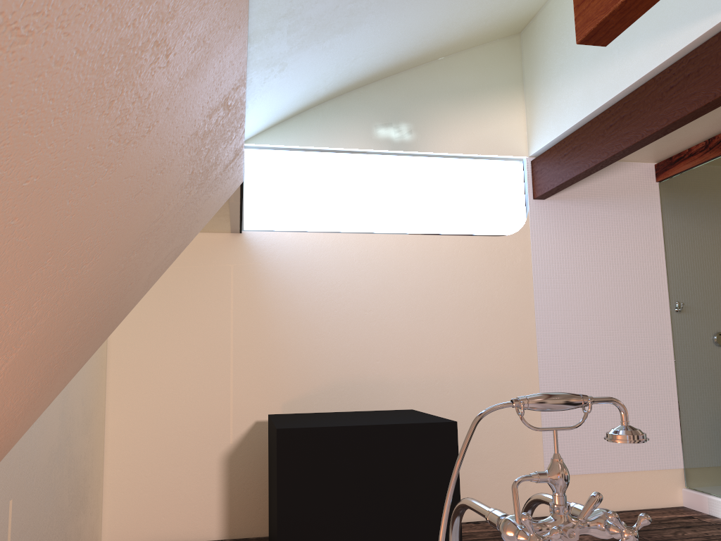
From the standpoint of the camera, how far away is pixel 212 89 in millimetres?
950

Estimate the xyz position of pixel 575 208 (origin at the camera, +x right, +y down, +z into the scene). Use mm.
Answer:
(1570, -632, 4555)

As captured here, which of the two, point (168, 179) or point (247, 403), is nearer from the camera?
point (168, 179)

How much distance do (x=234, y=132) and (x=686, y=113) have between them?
101 inches

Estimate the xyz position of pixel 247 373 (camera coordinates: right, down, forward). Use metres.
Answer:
(-0.72, 0.50, 3.96)

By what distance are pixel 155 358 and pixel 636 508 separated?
343cm

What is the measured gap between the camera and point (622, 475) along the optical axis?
4.38 m

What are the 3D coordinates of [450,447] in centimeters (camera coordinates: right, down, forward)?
(43, 74, 302)

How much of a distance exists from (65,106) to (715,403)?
452 centimetres

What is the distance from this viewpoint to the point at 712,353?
417 cm

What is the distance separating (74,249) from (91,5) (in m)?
0.45

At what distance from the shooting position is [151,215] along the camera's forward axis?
1.12 meters

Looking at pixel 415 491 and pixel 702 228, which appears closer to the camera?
pixel 415 491

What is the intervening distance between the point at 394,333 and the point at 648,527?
6.57ft

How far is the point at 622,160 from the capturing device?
468cm

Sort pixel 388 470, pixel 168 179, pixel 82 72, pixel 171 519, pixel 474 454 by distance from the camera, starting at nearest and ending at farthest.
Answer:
1. pixel 82 72
2. pixel 168 179
3. pixel 388 470
4. pixel 171 519
5. pixel 474 454

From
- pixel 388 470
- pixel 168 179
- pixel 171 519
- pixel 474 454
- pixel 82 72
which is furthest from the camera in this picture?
pixel 474 454

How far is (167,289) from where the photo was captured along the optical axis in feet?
12.9

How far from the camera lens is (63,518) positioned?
2.90 m

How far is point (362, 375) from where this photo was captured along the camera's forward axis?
410 centimetres

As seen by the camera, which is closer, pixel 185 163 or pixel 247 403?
pixel 185 163

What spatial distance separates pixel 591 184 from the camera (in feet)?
15.1

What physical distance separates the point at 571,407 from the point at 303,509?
6.80ft
